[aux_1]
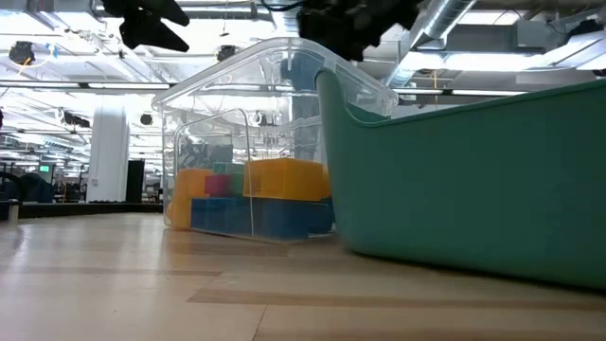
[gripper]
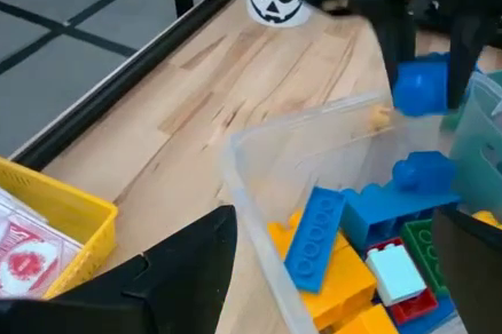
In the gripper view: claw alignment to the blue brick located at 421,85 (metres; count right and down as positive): 0.061, -0.020
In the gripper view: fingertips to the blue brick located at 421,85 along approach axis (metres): 0.138
